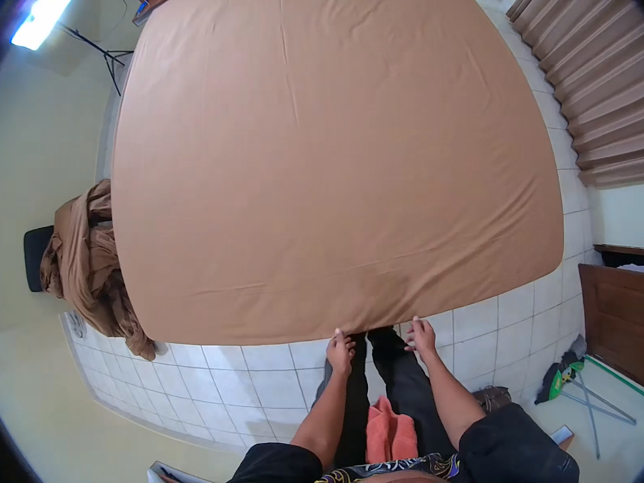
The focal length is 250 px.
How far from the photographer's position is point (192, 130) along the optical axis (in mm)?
714

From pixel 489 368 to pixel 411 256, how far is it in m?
1.17

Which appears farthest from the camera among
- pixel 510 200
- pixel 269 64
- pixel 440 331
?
pixel 440 331

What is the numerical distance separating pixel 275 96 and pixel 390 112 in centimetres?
35.9

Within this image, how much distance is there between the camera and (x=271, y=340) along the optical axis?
76.0 cm

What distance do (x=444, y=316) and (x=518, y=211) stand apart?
0.77 metres

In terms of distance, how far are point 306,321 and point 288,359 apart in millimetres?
690

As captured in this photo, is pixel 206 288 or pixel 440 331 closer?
pixel 206 288

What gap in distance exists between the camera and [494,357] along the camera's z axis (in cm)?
111.7

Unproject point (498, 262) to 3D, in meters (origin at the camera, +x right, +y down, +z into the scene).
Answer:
(0.546, 0.067, 0.629)

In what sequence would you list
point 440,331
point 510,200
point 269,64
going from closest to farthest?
1. point 510,200
2. point 269,64
3. point 440,331

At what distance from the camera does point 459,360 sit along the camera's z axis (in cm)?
114.6

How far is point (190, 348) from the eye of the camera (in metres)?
1.32

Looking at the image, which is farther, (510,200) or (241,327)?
(241,327)

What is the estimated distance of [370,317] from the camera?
0.71m

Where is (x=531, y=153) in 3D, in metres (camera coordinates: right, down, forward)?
(0.691, -0.296, 0.567)

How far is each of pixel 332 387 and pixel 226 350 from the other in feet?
3.28

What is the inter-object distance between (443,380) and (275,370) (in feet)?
3.50

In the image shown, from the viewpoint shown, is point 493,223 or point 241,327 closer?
point 493,223

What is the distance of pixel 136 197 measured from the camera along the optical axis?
2.610ft

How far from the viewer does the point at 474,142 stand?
606 mm

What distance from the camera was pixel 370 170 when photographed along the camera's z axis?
0.66m

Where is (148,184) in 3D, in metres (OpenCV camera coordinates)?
(-0.663, -0.214, 0.755)
